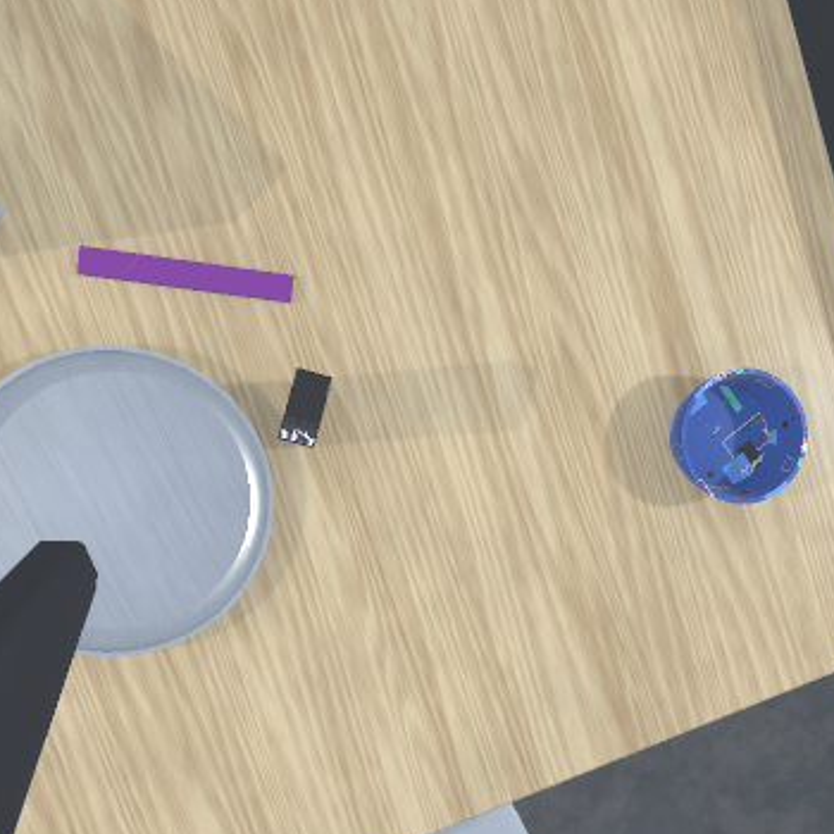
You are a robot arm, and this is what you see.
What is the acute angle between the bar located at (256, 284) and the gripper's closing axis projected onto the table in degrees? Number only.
6
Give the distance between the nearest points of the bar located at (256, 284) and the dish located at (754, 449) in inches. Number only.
8.3
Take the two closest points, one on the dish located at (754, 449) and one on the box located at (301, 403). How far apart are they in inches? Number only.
7.1
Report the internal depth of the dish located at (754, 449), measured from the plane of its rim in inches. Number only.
1.1
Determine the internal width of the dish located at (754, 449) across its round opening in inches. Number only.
2.6
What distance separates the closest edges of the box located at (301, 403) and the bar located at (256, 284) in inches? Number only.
1.5
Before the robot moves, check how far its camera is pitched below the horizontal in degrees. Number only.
84
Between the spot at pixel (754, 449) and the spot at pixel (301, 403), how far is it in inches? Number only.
10.4
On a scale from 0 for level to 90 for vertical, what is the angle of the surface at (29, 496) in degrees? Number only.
0
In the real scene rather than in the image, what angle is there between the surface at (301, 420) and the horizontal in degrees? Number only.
0
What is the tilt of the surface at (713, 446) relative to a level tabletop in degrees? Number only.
0
